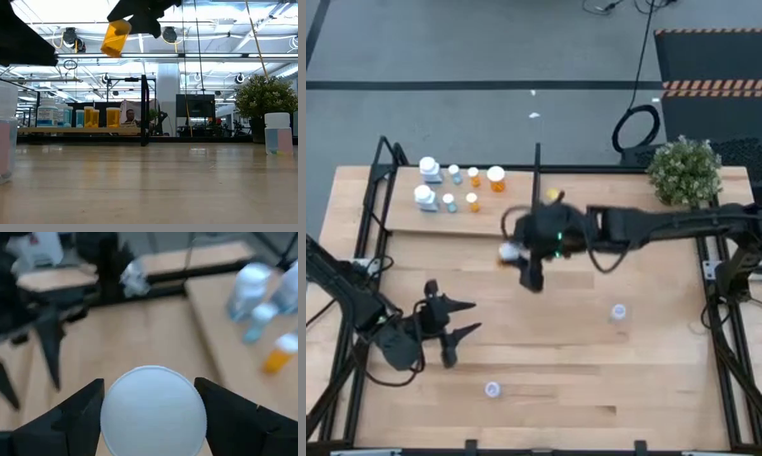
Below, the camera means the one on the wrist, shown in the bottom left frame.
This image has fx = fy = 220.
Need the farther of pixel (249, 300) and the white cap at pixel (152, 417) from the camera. It's pixel (249, 300).
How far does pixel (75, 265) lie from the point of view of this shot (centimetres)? Estimated at 59.2 cm.
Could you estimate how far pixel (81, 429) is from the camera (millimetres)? The camera is 67 mm from pixel (81, 429).
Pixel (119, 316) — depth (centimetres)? Somewhere near 47.8 cm.
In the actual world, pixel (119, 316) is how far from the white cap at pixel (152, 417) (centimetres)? Estimated: 40.1 cm.
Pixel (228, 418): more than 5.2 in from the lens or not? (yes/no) No.
